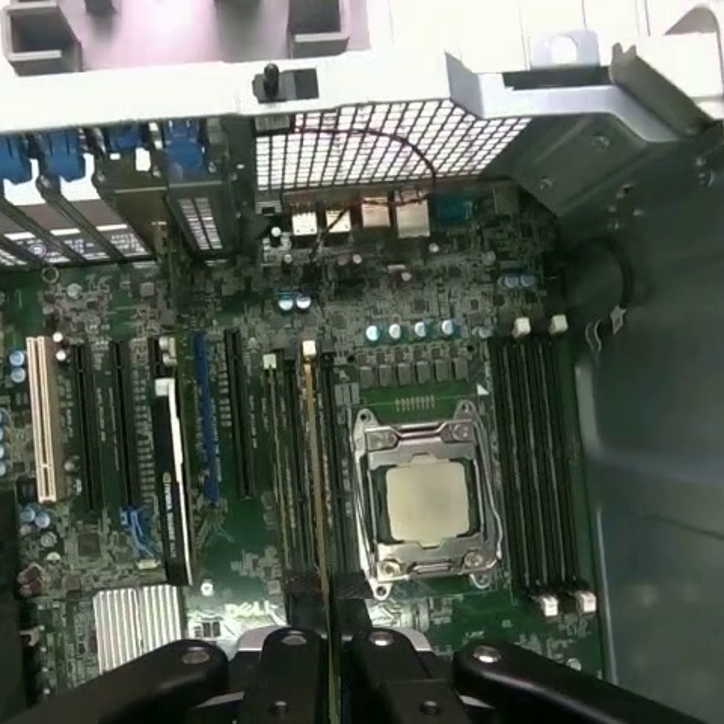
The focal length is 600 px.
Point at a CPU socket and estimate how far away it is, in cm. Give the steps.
Location: (427, 516)
Edge pixels: (414, 423), (435, 574)
Size in the image = √((435 − 414)² + (574 − 423)²) = 152 px
True size ≈ 8.2 cm
Distance from the camera = focal length × true size ÷ size in the image = 600 × 8.2 ÷ 152 = 32.4 cm
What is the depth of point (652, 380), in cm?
27.1
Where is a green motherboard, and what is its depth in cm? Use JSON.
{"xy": [172, 350], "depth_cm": 25.6}
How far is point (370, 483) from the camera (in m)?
0.32
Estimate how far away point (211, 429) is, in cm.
32.2
